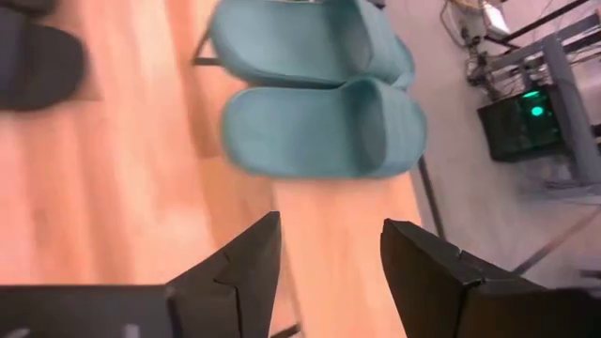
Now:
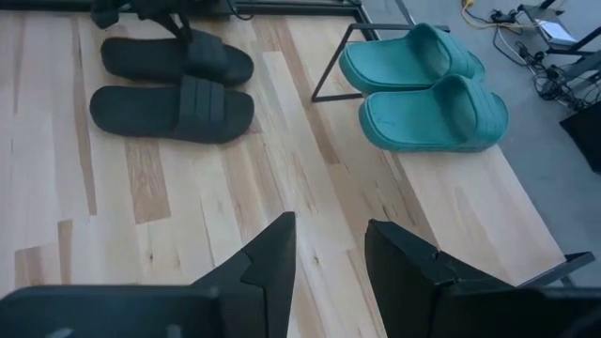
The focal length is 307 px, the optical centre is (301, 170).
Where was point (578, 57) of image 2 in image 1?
[507, 49]
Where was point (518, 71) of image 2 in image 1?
[455, 51]
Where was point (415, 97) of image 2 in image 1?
[314, 99]
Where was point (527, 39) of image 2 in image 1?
[470, 20]
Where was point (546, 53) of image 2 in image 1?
[482, 38]
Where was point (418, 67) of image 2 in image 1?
[331, 51]
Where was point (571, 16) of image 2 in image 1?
[512, 7]
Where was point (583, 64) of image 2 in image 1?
[508, 57]
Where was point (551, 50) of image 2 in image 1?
[487, 36]
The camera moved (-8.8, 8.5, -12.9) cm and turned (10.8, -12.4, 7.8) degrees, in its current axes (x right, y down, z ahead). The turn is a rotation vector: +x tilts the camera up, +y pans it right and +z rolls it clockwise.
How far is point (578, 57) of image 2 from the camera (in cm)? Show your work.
Match in image 1: (507, 49)
Lens distortion: small
Corrected for the turn = (507, 49) rotated by (-10.8, 12.4, -7.8) degrees = (583, 63)
Shift in y = 63 − 57 = 6 px, too small to triangulate
Depth by eye ≈ 261.7 cm
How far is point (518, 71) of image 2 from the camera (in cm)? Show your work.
Match in image 1: (455, 51)
Lens distortion: small
Corrected for the turn = (455, 51) rotated by (-10.8, 12.4, -7.8) degrees = (520, 77)
Shift in y = 77 − 71 = 6 px, too small to triangulate
Depth by eye ≈ 244.5 cm
